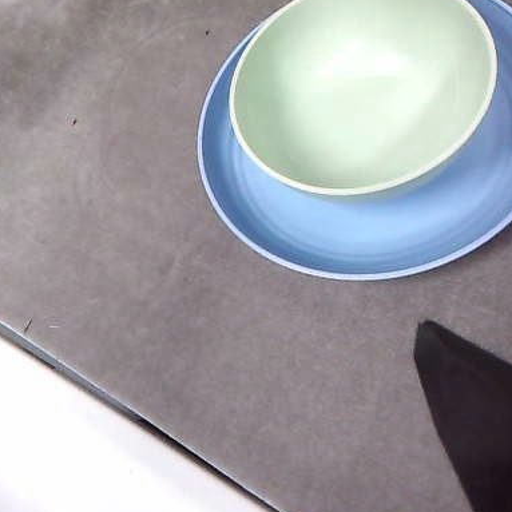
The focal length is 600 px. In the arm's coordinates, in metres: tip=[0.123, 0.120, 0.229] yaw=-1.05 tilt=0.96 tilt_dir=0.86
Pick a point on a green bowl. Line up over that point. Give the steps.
Green bowl: pixel (362, 84)
Spot straight below the gripper: (381, 457)
Offset right in the picture ≈ 0.022 m (measured parallel to the ground, though from here the point appears left of the landing spot)
Offset up in the picture ≈ 0.217 m
Picture right, in the arm's axes = (cos(yaw), sin(yaw)) = (cos(-1.05), sin(-1.05)) = (0.498, -0.867)
Picture up, in the arm's axes = (-sin(yaw), cos(yaw)) = (0.867, 0.498)
Move = offset right × picture right + offset up × picture up = 0.022 × (0.498, -0.867) + 0.217 × (0.867, 0.498) = (0.199, 0.089) m
Goal = tip + move = (0.123, 0.120) + (0.199, 0.089) = (0.322, 0.209) m
Distance to move = √(0.199² + 0.089²) = 0.218 m
Lined up to begin with (within 0.02 m)? 0.218 ≥ 0.02, so no
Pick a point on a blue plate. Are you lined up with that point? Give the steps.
Blue plate: pixel (407, 233)
Spot straight below the gripper: (381, 457)
Offset right in the picture ≈ 0.031 m
Offset up in the picture ≈ 0.111 m
Picture right, in the arm's axes = (cos(yaw), sin(yaw)) = (cos(-1.05), sin(-1.05)) = (0.498, -0.867)
Picture up, in the arm's axes = (-sin(yaw), cos(yaw)) = (0.867, 0.498)
Move = offset right × picture right + offset up × picture up = 0.031 × (0.498, -0.867) + 0.111 × (0.867, 0.498) = (0.112, 0.028) m
Goal = tip + move = (0.123, 0.120) + (0.112, 0.028) = (0.235, 0.148) m
Distance to move = √(0.112² + 0.028²) = 0.115 m
Lined up (within 0.02 m)? 0.115 ≥ 0.02, so no
